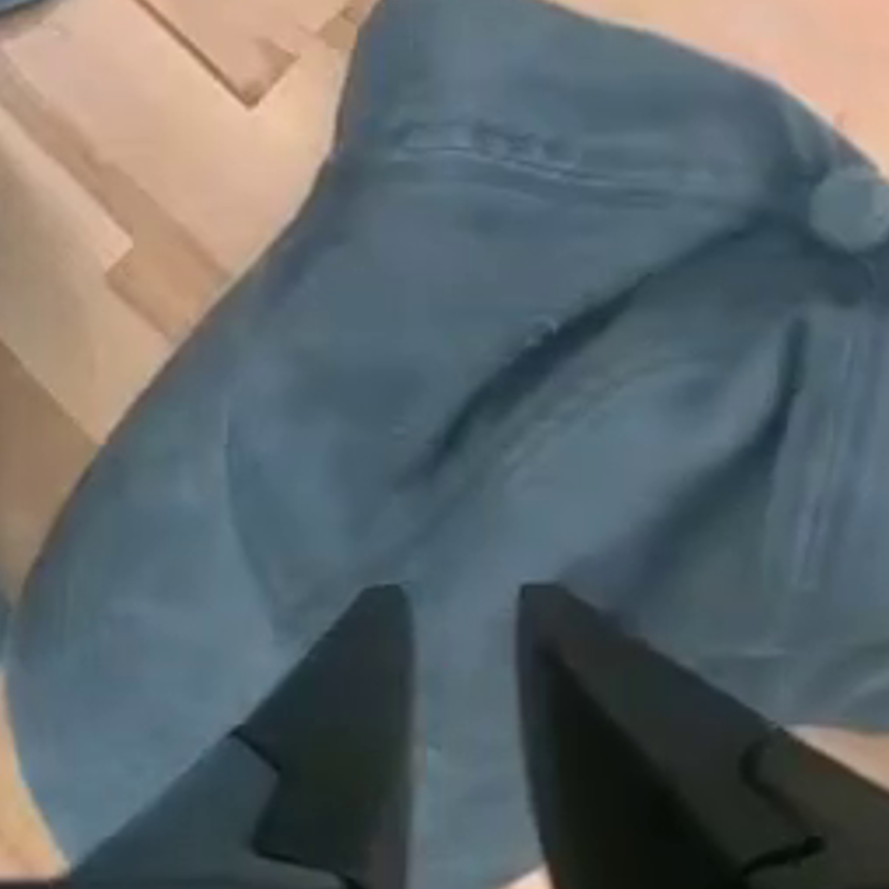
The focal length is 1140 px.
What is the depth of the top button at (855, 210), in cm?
24.9
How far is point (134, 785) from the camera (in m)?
0.294
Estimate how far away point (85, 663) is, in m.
0.289
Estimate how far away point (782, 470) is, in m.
0.260
